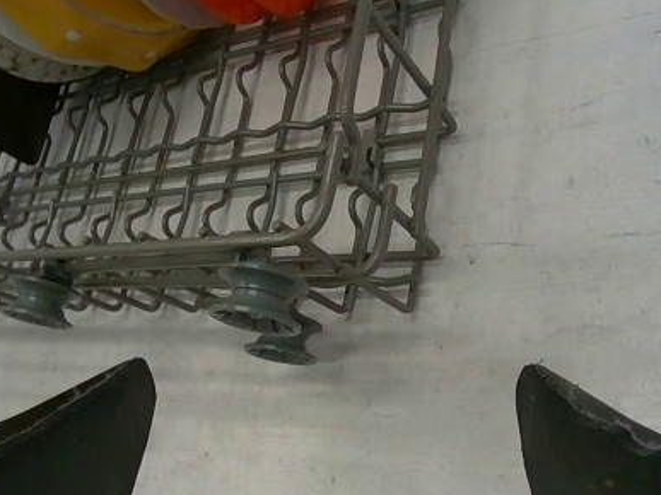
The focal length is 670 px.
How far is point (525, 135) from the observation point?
278 mm

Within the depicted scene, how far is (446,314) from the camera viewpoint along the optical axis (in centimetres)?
26.7

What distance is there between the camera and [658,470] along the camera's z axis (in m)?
0.082

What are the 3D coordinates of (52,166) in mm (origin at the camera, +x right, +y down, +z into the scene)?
(-183, -52, 453)

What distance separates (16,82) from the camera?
1.408 ft

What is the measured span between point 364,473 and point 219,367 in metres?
0.097

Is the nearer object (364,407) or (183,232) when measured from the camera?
(364,407)

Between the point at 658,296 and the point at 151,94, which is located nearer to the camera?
the point at 658,296

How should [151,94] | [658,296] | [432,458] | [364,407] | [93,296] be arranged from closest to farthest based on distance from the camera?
[658,296] → [432,458] → [364,407] → [93,296] → [151,94]

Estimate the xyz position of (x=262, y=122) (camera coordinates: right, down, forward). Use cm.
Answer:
(-3.6, -6.6, 36.6)

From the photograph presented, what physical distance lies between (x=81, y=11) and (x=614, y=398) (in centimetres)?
29.2

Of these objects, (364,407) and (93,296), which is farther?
(93,296)

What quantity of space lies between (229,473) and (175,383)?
2.39 inches

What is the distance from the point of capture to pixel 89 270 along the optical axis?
278mm

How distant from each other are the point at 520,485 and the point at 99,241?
0.914ft

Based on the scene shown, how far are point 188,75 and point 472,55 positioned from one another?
0.603 ft

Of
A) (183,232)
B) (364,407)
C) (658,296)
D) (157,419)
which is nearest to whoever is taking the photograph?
(658,296)

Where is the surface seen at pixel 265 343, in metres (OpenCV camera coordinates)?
(-0.025, 0.038, 0.259)

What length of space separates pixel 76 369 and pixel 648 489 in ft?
1.160

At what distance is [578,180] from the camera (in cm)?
25.8

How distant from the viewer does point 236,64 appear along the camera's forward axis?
1.296ft

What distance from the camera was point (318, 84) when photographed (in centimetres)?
35.3

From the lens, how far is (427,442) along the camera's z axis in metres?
0.251
